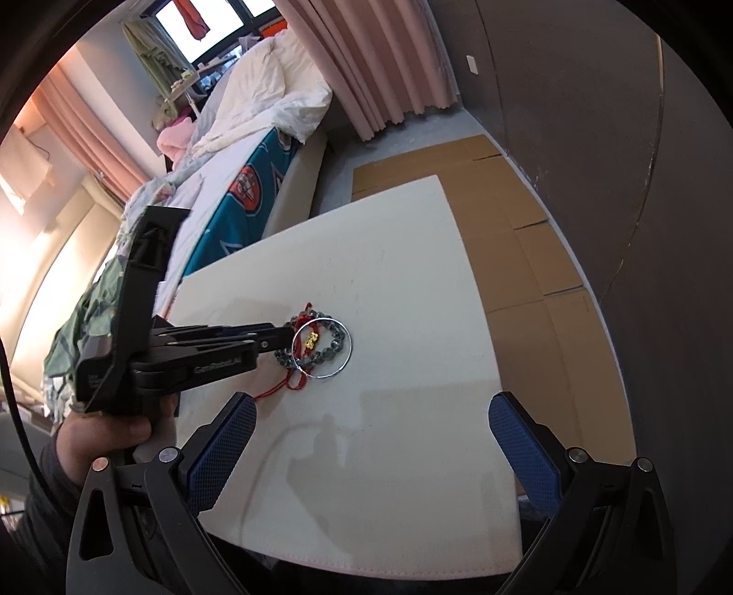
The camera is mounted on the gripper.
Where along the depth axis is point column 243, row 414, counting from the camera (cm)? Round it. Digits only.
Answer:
9
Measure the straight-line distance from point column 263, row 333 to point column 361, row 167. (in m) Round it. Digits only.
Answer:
1.28
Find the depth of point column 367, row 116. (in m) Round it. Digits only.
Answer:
1.20
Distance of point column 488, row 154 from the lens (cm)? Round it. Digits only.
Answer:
97
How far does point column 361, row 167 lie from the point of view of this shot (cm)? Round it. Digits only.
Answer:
126
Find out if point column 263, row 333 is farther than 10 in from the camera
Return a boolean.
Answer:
false
